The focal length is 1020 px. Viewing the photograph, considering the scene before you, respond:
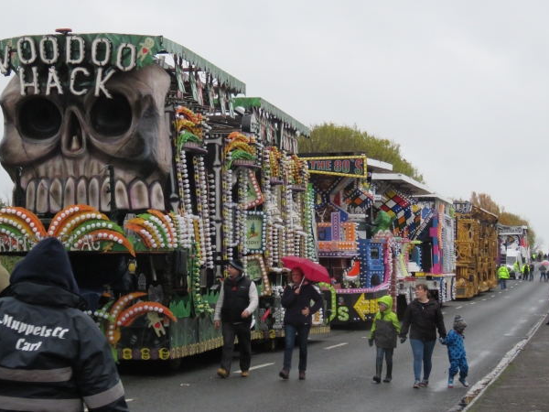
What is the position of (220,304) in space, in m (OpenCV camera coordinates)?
(-0.79, 1.44, 15.04)

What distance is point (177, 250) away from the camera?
14.0 metres

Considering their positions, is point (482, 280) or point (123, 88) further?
point (482, 280)

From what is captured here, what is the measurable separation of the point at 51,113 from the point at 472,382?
735 cm

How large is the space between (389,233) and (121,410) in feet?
77.4

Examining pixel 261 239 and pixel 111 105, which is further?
pixel 261 239

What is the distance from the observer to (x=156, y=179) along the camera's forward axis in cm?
1458

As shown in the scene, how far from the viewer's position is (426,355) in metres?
14.4

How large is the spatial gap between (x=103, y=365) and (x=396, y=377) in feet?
38.0

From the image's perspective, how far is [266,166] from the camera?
18938 mm

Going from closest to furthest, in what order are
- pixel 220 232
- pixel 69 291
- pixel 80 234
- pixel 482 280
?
pixel 69 291, pixel 80 234, pixel 220 232, pixel 482 280

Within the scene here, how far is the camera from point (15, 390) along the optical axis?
4.42 metres

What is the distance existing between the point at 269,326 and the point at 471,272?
2953cm

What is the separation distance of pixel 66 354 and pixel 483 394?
909cm

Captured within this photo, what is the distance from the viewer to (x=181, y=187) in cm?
1511

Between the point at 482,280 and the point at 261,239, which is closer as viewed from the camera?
the point at 261,239

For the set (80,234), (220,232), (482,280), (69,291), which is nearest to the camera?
(69,291)

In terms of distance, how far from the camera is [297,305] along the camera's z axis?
591 inches

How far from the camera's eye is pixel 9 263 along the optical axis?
22.0 metres

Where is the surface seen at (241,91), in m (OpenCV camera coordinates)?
(-0.58, -2.00, 17.87)

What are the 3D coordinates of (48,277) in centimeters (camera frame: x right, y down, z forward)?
(-102, 32, 458)

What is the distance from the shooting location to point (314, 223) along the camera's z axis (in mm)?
22565

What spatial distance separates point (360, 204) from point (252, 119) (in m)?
10.5
